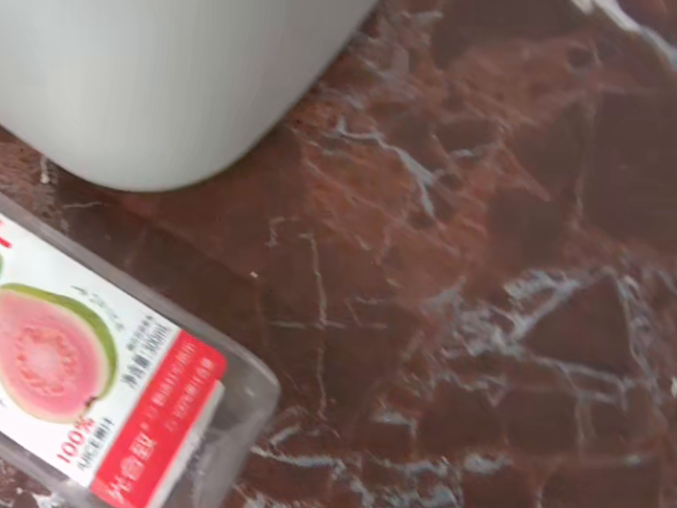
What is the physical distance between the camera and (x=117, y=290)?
0.186 m

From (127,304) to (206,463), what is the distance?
0.165 feet

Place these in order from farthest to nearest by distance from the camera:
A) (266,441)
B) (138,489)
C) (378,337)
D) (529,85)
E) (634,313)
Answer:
(529,85) → (634,313) → (378,337) → (266,441) → (138,489)

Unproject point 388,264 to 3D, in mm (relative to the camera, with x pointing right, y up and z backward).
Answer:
(16, -5, -260)

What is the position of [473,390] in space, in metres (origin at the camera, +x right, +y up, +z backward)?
(0.047, -0.049, -0.253)

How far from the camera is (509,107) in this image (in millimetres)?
296

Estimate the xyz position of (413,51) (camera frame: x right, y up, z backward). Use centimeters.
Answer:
(2.7, 7.8, -29.3)

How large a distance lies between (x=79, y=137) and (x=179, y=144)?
0.031m

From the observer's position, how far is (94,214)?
23.6 cm

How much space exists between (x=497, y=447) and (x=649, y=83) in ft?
0.540

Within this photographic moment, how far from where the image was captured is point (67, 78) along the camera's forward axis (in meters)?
0.167

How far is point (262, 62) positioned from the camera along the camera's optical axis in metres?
0.195

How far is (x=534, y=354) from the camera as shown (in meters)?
0.264

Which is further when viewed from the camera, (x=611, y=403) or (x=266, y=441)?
(x=611, y=403)

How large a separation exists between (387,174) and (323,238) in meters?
0.037

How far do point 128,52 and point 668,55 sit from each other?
9.92 inches

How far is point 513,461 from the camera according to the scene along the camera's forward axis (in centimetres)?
24.9

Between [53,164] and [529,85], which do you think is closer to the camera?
[53,164]

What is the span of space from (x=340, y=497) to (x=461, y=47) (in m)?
0.183

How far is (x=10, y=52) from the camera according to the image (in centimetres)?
16.2

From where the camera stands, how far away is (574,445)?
257 mm

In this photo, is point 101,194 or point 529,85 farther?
point 529,85

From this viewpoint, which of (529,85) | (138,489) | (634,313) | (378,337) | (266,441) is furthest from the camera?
(529,85)
